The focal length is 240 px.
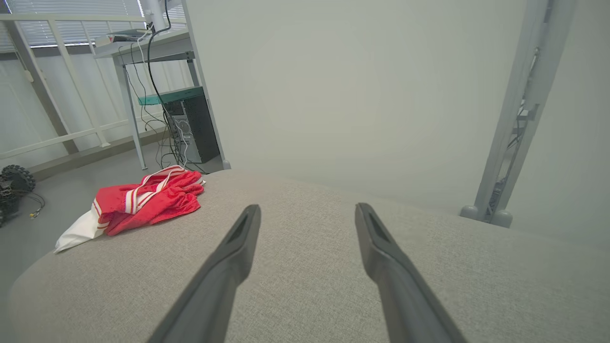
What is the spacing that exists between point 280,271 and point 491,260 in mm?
262

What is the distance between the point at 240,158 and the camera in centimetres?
104.2

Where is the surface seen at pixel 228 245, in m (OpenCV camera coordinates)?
(-0.027, 0.019, 0.083)

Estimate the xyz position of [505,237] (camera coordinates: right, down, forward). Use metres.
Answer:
(0.290, 0.068, 0.330)

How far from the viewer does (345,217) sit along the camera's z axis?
39.0 cm

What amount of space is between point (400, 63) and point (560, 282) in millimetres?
521

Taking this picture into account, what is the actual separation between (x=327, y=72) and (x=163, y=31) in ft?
3.029

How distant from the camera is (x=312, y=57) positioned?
671 millimetres

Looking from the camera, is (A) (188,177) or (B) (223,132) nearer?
(A) (188,177)

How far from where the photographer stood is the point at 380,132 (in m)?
0.659

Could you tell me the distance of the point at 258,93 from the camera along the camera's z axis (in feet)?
2.718

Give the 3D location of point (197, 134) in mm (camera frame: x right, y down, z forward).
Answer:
(-795, -423, 1739)

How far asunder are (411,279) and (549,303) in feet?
0.936

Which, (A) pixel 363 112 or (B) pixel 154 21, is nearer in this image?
(A) pixel 363 112

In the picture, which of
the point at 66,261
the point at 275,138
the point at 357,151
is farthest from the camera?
the point at 275,138

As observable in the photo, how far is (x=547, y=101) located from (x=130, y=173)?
2.308 metres

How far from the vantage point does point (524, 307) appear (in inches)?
8.85

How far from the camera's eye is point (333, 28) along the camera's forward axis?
1.992 feet

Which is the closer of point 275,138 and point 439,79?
point 439,79

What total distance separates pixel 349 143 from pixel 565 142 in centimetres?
48.5

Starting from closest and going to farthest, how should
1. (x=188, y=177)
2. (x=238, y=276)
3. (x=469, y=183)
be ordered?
(x=238, y=276)
(x=188, y=177)
(x=469, y=183)

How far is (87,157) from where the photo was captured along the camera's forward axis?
2.132 metres

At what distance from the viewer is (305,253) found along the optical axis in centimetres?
31.7
